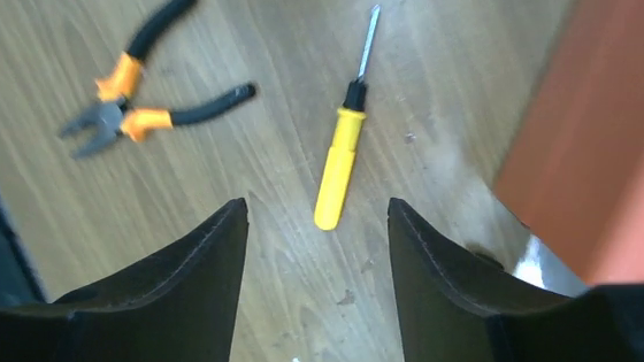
[request] my fingertips and the yellow-handled screwdriver at (x=342, y=164): how far apart in centimeters?
[reply] Around 14.1 cm, I'd say.
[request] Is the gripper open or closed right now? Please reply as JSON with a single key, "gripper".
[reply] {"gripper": "open"}
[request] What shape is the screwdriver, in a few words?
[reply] Long, thin and straight
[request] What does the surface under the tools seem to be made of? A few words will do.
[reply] Wood, or something wood-like
